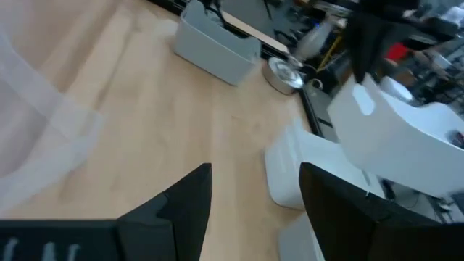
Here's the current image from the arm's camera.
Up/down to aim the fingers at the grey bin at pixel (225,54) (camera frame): up
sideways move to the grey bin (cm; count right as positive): -2.6
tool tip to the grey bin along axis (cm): 43.5
